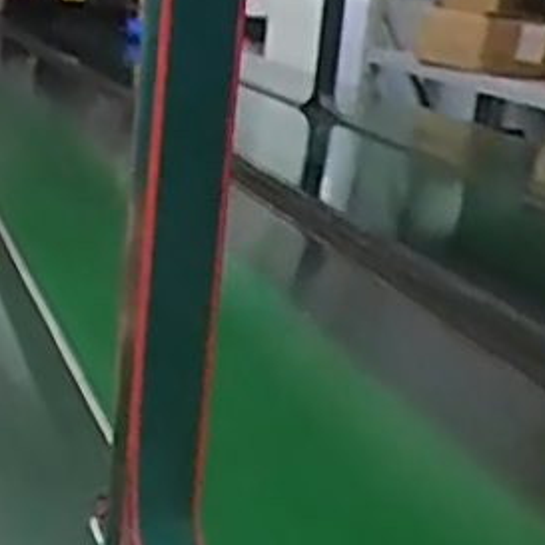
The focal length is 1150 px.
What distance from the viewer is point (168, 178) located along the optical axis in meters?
0.60

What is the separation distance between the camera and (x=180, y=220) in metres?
0.62

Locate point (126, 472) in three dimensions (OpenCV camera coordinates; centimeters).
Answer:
(-8.3, 11.4, 65.3)

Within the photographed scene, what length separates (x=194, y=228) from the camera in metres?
0.62

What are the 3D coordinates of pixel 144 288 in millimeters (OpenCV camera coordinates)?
(-69, 9, 619)

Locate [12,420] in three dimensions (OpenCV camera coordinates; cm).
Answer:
(-22.3, 12.7, 97.8)

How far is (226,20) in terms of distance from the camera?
59.6 centimetres

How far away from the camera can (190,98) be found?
588 millimetres

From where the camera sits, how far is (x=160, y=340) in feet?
2.09

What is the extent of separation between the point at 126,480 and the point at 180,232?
5.82 inches

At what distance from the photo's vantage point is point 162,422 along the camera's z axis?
0.65 m

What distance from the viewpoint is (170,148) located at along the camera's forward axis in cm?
59.6

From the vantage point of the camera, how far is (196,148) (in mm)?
604

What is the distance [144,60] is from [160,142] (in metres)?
0.04
